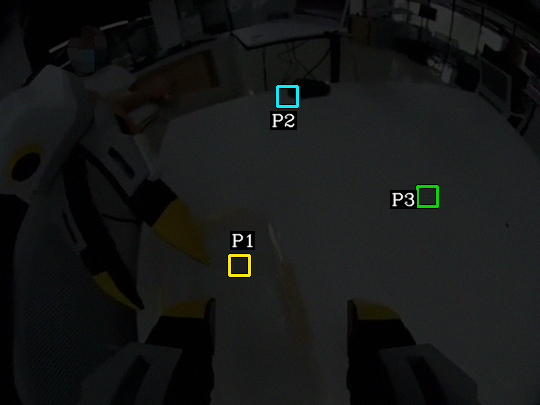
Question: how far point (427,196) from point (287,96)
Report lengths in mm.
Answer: 364 millimetres.

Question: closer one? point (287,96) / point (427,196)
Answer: Point (427,196).

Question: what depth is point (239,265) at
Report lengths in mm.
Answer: 226 millimetres.

